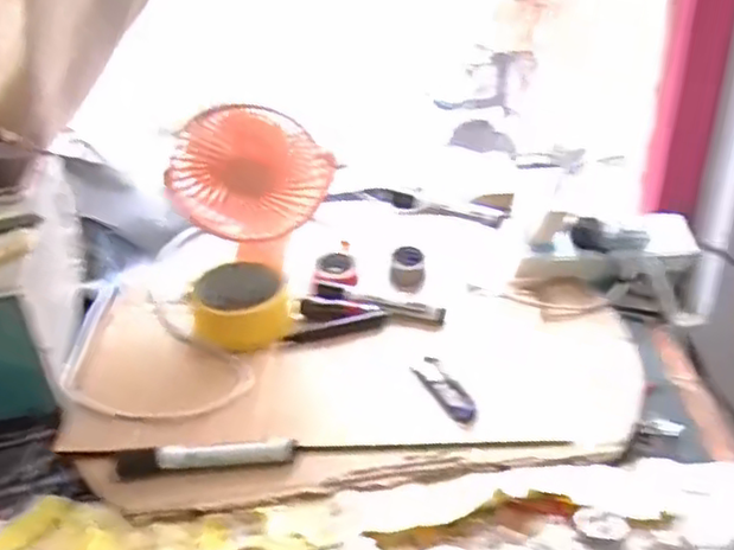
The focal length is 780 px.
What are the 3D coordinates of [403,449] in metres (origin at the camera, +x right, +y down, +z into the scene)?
(0.027, 0.129, 0.574)

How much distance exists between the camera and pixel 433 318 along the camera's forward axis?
2.336 feet

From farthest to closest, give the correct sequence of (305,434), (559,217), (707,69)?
(707,69) → (559,217) → (305,434)

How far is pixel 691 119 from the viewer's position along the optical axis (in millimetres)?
1083

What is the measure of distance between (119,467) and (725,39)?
3.008 feet

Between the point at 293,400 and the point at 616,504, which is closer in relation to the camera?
the point at 616,504

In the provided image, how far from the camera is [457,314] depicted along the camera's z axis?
2.368 ft

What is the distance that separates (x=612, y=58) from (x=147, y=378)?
2.437 metres

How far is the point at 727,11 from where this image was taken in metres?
0.996

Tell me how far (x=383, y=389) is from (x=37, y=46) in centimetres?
60.2

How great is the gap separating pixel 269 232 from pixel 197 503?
301 millimetres

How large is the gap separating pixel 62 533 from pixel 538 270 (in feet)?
1.535

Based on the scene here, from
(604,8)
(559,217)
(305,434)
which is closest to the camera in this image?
(305,434)

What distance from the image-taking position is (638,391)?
2.013 feet

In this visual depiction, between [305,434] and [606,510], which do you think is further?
[305,434]

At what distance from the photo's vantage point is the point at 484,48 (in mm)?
2759

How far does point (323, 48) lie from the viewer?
8.498 ft

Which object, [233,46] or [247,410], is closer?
[247,410]

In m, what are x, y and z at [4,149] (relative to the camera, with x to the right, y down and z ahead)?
(-0.427, -0.147, 0.916)

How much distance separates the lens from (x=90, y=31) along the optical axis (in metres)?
0.920

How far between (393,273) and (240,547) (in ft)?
1.123

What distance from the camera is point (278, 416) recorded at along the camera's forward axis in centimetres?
59.2

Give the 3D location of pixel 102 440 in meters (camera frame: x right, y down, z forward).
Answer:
(-0.203, 0.127, 0.597)
